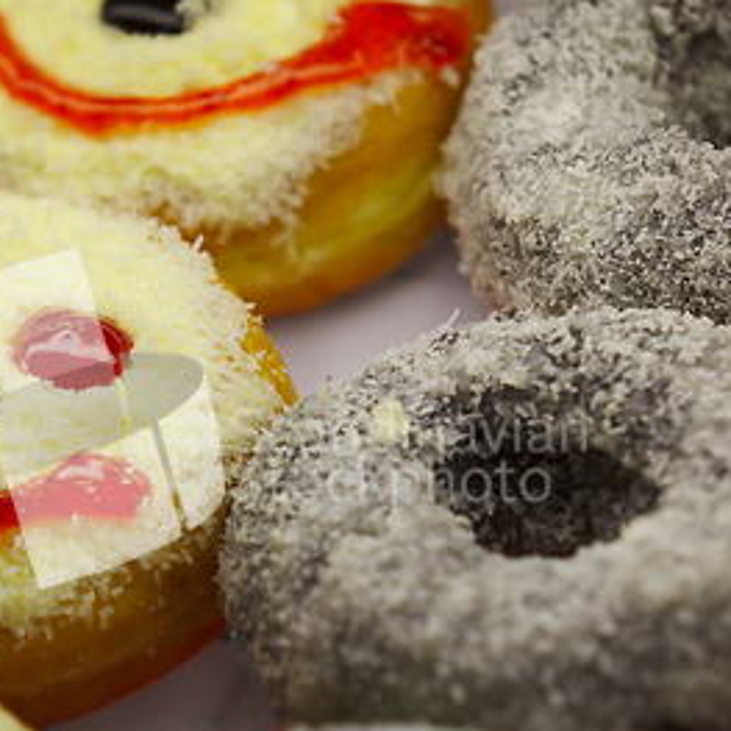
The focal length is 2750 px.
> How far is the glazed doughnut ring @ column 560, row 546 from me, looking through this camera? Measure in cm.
About 36.2 centimetres.
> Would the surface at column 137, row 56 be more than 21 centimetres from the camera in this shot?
yep
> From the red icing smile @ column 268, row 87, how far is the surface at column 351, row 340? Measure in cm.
My estimate is 4.1 centimetres.
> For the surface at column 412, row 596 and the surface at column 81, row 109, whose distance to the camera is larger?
The farther one is the surface at column 81, row 109.
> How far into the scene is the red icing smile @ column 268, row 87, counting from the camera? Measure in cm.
The camera is 40.7 centimetres from the red icing smile @ column 268, row 87.
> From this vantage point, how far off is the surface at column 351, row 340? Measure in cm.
About 41.9 centimetres from the camera.
